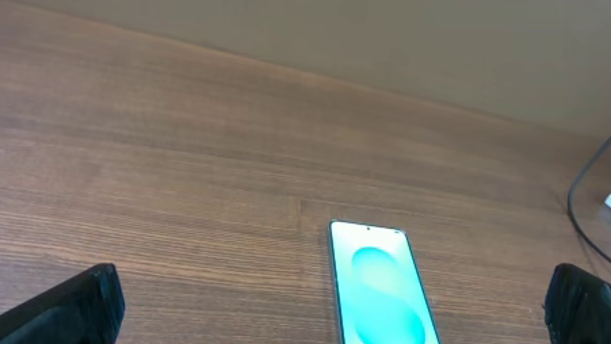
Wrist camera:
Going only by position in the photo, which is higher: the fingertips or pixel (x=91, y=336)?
the fingertips
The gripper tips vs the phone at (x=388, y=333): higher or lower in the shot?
higher
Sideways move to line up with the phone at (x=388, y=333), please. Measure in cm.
right 3.2 centimetres
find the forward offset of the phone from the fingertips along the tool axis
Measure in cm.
12.8 centimetres
